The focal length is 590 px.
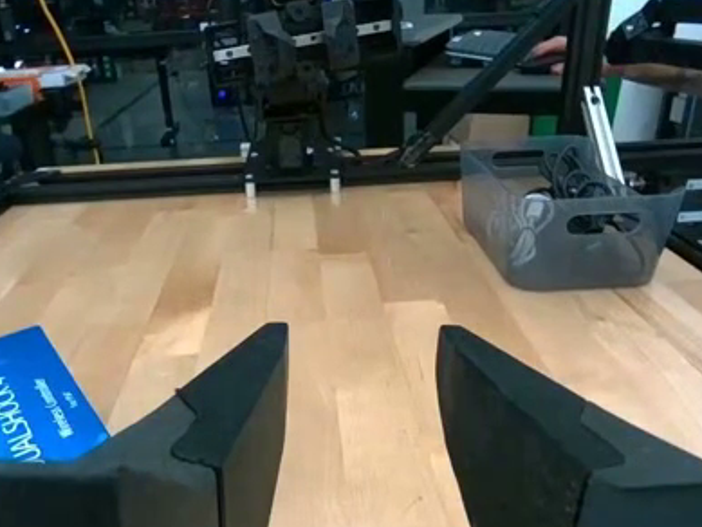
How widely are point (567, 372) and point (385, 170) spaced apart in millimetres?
417

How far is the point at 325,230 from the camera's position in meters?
0.63

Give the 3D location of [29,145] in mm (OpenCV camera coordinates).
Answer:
(-1135, -417, 1967)

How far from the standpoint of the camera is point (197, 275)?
534 mm

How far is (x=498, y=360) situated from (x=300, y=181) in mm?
671

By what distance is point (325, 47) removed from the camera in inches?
21.63

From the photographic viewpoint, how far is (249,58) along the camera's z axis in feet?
1.81

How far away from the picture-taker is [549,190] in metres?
0.61

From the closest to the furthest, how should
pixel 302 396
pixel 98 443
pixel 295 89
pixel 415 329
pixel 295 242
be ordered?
pixel 98 443, pixel 302 396, pixel 415 329, pixel 295 242, pixel 295 89

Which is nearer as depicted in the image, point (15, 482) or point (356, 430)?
point (15, 482)

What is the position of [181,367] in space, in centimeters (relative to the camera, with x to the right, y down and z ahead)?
(-12.0, 7.3, 40.4)

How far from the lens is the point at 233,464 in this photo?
63 mm

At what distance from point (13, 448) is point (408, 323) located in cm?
28.7

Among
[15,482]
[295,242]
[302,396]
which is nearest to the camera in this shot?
[15,482]

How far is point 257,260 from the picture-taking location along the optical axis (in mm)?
561

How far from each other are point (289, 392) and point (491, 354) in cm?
30.1

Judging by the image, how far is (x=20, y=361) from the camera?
0.29 m

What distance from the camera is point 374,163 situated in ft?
2.54

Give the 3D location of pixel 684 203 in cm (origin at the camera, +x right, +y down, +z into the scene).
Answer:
(43.6, -8.0, 79.2)

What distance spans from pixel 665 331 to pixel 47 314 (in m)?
0.48

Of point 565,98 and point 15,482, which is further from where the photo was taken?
point 565,98

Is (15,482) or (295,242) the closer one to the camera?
(15,482)

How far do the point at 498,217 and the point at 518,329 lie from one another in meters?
0.11
